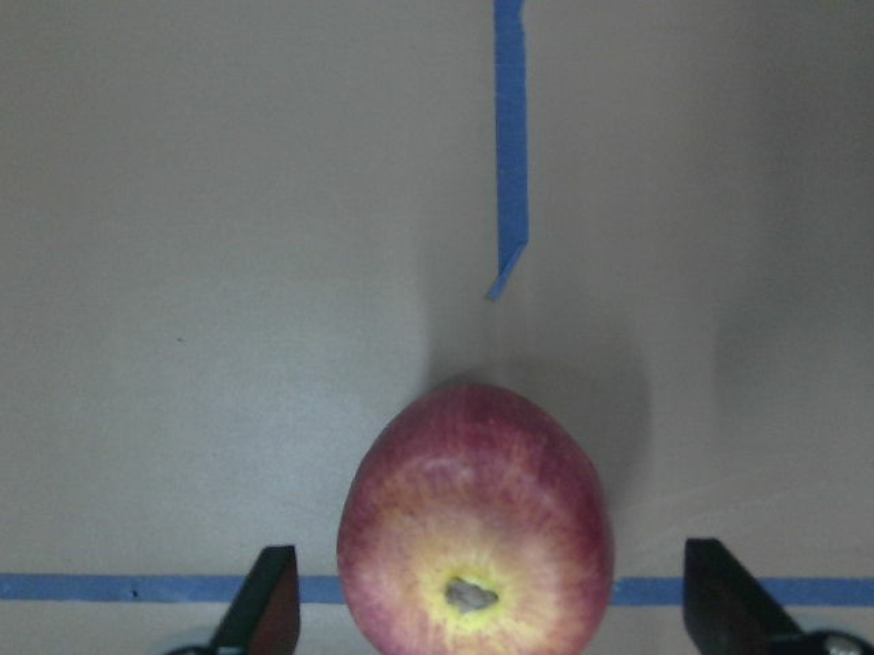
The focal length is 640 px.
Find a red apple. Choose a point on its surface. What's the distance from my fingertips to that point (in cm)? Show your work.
Where the fingertips would meet: at (486, 556), depth ≈ 16.0 cm
Red apple: at (474, 542), depth ≈ 15.4 cm
Ahead = object depth - fingertip depth = 15.4 - 16.0 = -0.6 cm
Right of the fingertips ≈ -0.3 cm
Down from the fingertips ≈ -0.5 cm
Distance = √(ahead² + right² + down²) = √((-0.6)² + (-0.3)² + (-0.5)²) = 0.8 cm
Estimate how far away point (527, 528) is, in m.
0.15
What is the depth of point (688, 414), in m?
0.20
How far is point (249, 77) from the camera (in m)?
0.21
